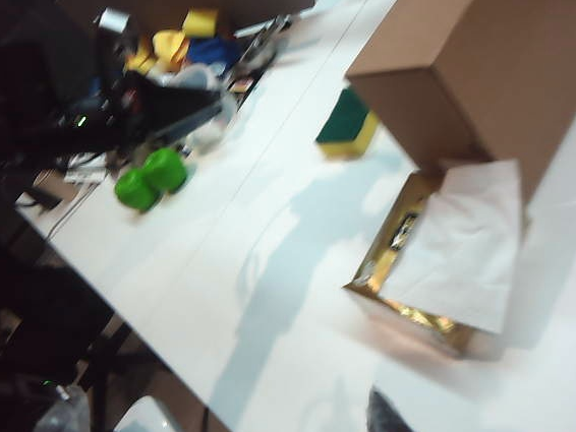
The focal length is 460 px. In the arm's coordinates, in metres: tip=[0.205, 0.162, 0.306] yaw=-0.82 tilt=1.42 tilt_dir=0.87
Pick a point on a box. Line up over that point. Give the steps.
Box: pixel (474, 70)
Going straight down, the gripper lands: below the picture
Gap right in the picture ≈ 0.083 m
Gap up in the picture ≈ 0.268 m
Picture right, in the arm's axes = (cos(yaw), sin(yaw)) = (cos(-0.82), sin(-0.82)) = (0.682, -0.731)
Picture up, in the arm's axes = (-sin(yaw), cos(yaw)) = (0.731, 0.682)
Move = gap right × picture right + gap up × picture up = 0.083 × (0.682, -0.731) + 0.268 × (0.731, 0.682) = (0.253, 0.122) m
Goal = tip + move = (0.205, 0.162) + (0.253, 0.122) = (0.458, 0.284) m
Distance to move = √(0.253² + 0.122²) = 0.281 m
Lined up to begin with (within 0.02 m)? 0.281 ≥ 0.02, so no
